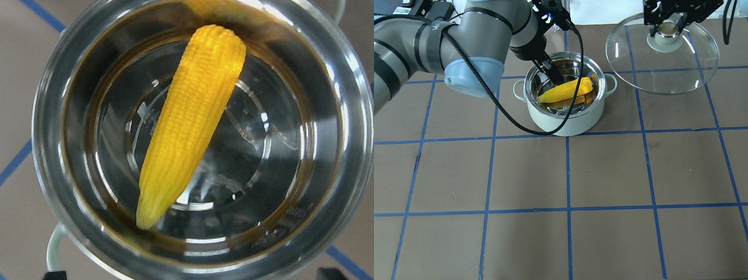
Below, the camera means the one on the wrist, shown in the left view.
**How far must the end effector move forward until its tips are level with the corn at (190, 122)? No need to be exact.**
0.17 m.

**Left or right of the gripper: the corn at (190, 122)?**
Right.

